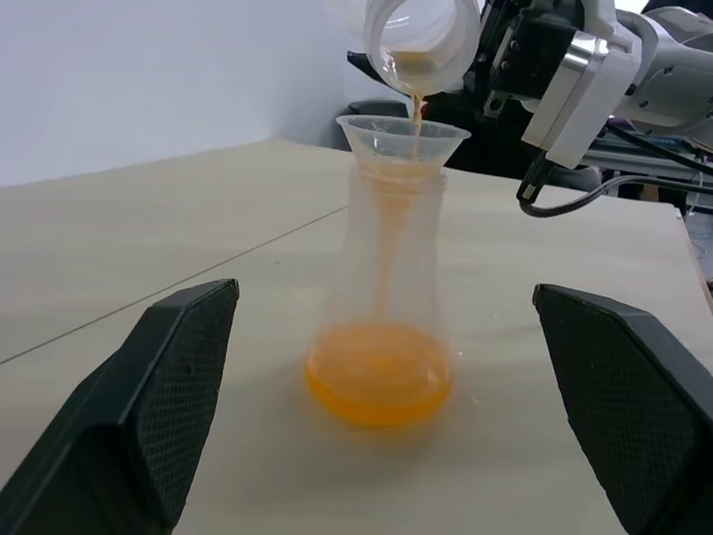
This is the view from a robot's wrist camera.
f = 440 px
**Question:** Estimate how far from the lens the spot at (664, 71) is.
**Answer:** 226 millimetres

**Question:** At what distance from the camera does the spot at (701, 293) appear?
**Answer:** 388 millimetres

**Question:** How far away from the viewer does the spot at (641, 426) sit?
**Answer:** 66 millimetres

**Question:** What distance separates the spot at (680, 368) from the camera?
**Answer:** 63 millimetres

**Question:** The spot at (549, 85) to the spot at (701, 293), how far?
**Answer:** 322 millimetres

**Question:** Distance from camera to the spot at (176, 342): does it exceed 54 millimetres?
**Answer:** yes

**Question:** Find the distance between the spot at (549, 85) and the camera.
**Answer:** 183 millimetres

